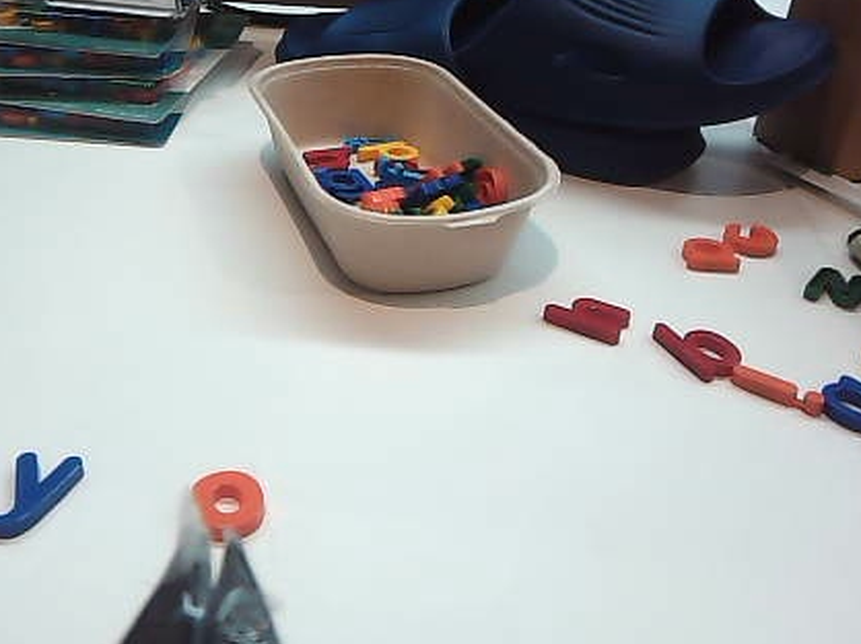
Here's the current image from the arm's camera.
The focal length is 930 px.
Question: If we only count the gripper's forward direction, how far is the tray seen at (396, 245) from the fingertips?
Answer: 26.0 cm

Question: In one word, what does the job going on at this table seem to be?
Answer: Sorting

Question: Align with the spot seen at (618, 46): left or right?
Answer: Right

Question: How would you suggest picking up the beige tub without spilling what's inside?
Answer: Keep it level, lift by the rim

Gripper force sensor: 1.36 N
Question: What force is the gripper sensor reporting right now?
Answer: The gripper force sensor reads 1.36 N.

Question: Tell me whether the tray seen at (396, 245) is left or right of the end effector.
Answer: Right

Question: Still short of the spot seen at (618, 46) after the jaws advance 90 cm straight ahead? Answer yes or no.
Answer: No

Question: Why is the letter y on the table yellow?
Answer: It isn't yellow, it's blue

